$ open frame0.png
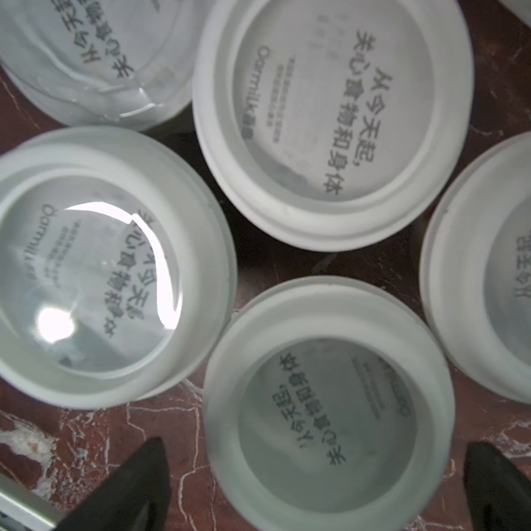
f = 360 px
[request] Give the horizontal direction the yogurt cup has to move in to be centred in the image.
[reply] Right.
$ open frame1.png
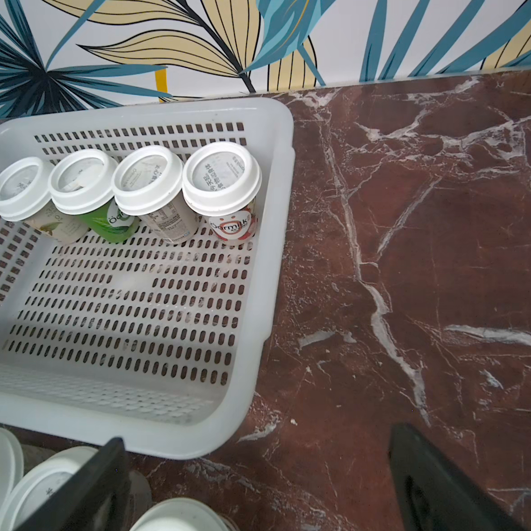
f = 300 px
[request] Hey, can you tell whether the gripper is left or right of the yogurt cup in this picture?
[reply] Right.
